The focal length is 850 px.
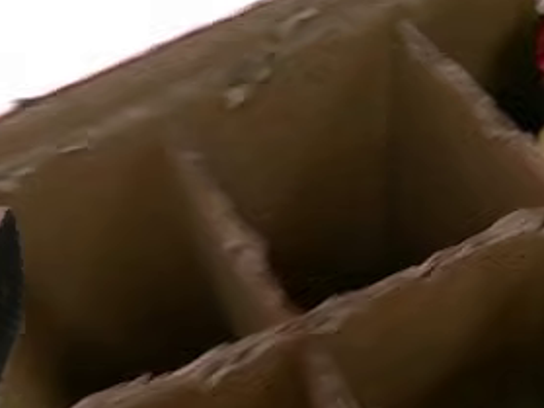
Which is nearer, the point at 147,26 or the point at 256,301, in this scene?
the point at 256,301

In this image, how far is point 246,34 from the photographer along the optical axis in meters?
0.277

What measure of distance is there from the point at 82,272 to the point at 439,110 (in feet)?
0.443

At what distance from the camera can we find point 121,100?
26.9 centimetres

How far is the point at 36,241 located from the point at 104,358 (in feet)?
0.238

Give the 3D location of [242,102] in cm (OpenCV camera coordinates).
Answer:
(-1.0, -3.4, 28.5)

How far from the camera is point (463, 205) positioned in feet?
0.962

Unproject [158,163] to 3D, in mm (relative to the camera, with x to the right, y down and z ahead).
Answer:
(-38, -14, 283)

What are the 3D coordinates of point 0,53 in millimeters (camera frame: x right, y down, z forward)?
(-241, -133, 738)

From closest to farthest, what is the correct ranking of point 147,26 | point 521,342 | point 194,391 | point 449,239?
1. point 194,391
2. point 521,342
3. point 449,239
4. point 147,26

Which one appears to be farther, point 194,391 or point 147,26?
point 147,26

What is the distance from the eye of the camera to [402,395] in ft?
0.822

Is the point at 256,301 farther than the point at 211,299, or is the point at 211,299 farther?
the point at 211,299

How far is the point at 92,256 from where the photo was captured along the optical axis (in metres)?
0.297

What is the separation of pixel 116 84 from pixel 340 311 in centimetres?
10.6

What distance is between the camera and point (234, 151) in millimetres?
297

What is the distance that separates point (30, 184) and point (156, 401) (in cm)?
9.4

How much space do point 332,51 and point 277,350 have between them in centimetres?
11.9

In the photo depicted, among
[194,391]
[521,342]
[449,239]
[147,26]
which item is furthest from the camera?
[147,26]

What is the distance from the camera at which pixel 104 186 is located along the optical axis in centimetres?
28.0

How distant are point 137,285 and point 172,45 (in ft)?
0.310

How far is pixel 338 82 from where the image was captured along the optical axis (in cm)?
29.9

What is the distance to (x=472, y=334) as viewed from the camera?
247 millimetres
